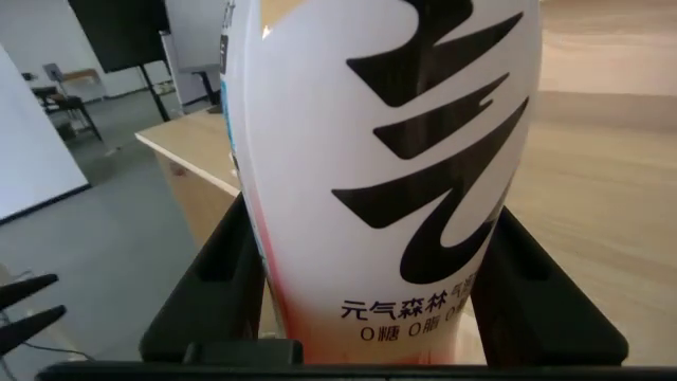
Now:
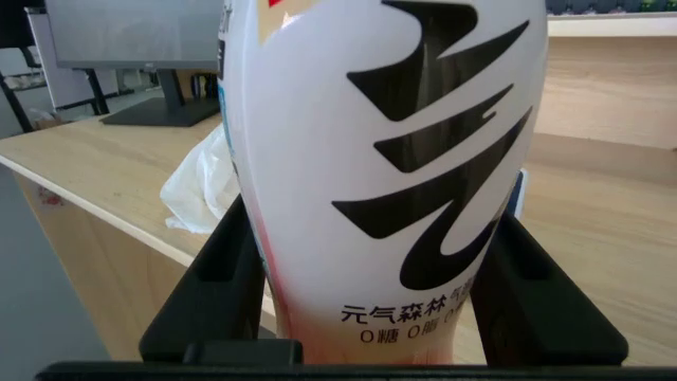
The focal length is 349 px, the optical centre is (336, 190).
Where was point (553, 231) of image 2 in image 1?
[519, 175]
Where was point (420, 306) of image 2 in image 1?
on the gripper
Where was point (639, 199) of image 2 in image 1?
[629, 147]
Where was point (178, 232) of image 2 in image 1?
hidden
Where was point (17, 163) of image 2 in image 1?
[157, 144]
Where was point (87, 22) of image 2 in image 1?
[198, 37]
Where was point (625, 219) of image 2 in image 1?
[598, 165]
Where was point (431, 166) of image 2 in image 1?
moved
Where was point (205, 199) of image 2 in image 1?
hidden
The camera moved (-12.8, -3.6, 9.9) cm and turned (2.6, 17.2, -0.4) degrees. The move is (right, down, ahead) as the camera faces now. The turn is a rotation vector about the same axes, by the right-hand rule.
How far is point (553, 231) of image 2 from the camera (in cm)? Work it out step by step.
In image 1: (519, 175)
Lens distortion: small
With the camera's turn undone = (519, 175) rotated by (-2.6, -17.2, 0.4) degrees = (400, 192)
Parallax in x = 400 - 553 = -153 px
Pixels from centre = 400 - 336 = 64 px
Depth = (focal length · move right - pixels from centre · move ahead) / parallax = (349 · (-12.8) - 64 · 9.9) / (-153) = (-4467.2 - 633.6) / (-153) = -5100.8 / (-153) = 33.3 cm
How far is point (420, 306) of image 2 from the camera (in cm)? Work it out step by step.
In image 1: it moves with the camera, so can't triangulate
Estimated depth ≈ 8.0 cm
